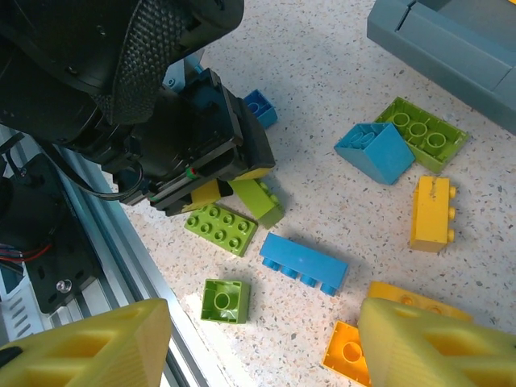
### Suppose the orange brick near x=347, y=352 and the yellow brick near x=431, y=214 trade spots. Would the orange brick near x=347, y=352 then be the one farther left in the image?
No.

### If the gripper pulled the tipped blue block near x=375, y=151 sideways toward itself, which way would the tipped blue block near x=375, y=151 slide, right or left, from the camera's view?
Left.

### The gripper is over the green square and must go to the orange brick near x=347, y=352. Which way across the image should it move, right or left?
Right.

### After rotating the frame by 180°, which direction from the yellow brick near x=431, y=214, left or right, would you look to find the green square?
Right.

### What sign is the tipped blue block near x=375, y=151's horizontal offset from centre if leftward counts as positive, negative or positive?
Negative.

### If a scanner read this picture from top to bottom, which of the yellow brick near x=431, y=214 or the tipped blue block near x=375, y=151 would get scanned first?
The tipped blue block.

